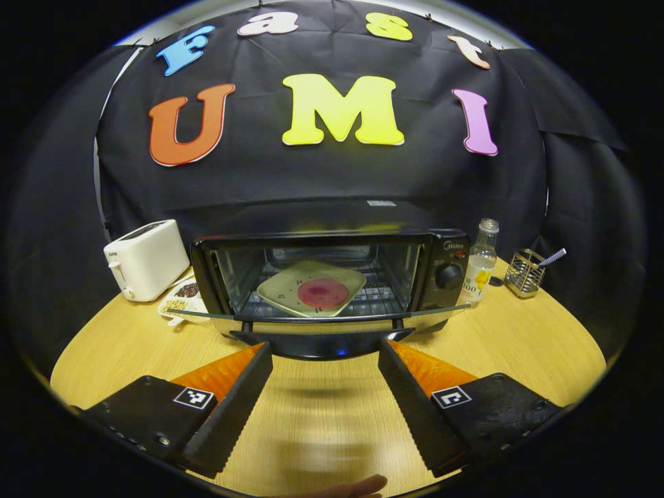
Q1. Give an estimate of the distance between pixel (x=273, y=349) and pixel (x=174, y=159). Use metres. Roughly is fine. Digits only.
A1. 0.66

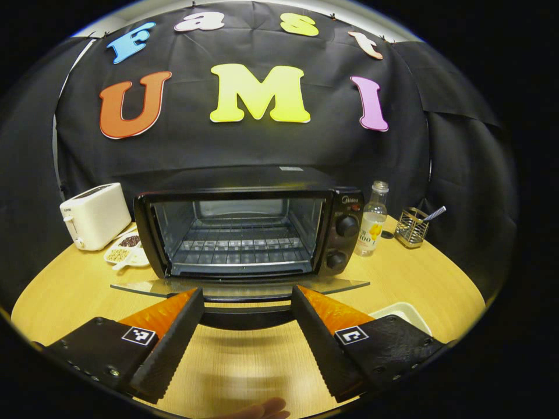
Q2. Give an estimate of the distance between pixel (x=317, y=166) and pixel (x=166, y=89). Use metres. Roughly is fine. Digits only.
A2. 0.62

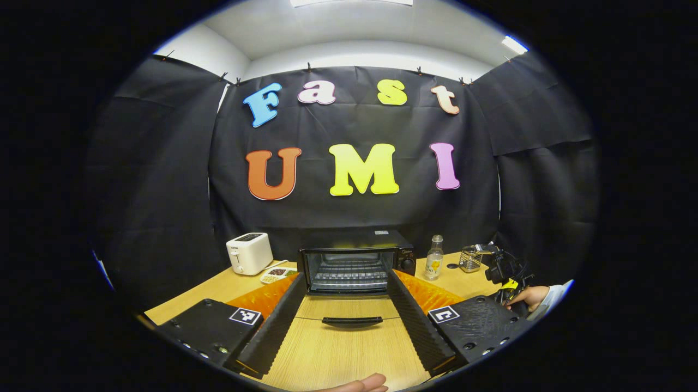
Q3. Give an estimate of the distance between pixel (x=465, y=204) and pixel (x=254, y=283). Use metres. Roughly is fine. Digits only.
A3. 1.10

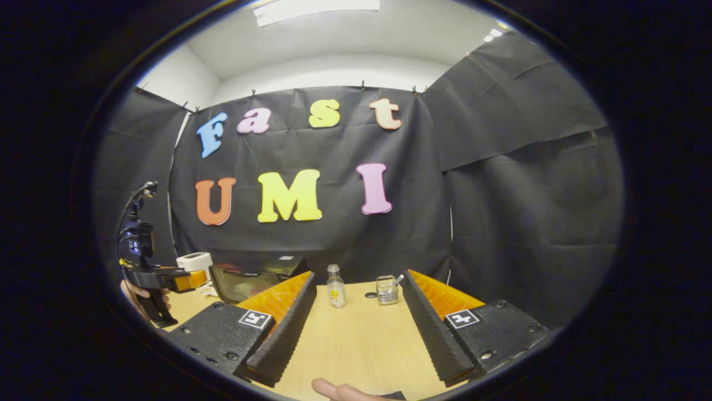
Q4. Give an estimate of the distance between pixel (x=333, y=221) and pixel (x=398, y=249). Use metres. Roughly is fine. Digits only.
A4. 0.44

